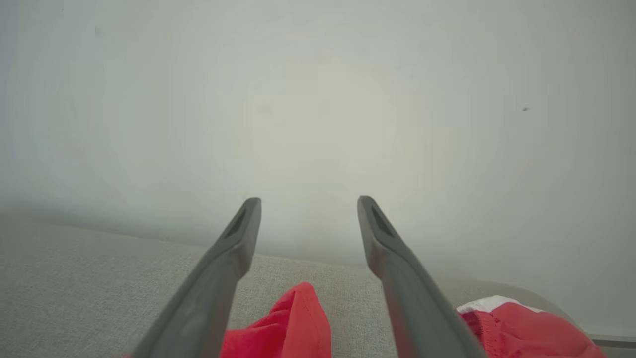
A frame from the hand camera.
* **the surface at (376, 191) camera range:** 0.390 m.
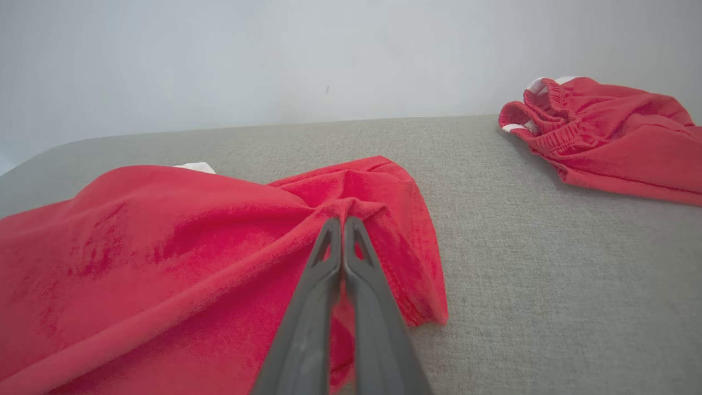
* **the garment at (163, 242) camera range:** 0.182 m.
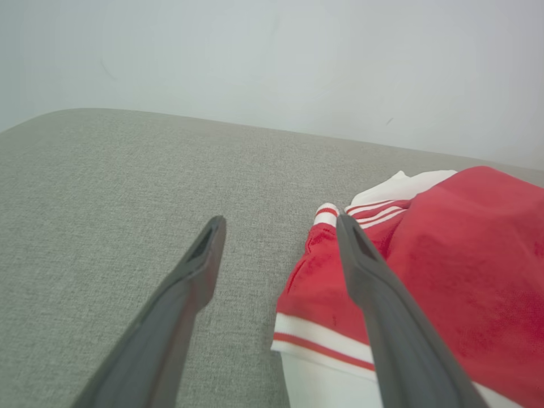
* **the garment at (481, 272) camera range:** 0.159 m.
